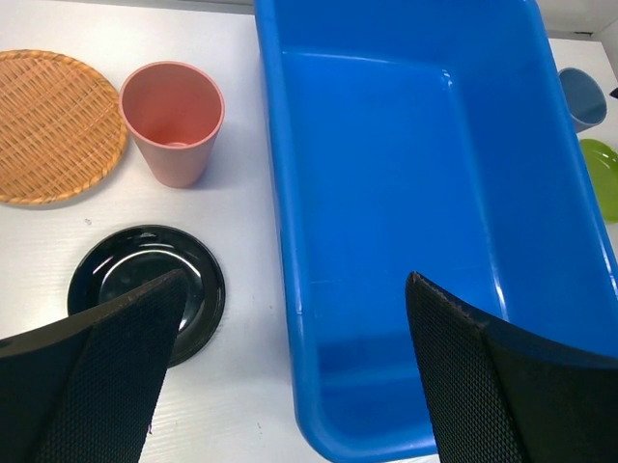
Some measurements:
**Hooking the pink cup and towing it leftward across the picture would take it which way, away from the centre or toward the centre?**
away from the centre

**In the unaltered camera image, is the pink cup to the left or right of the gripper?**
left

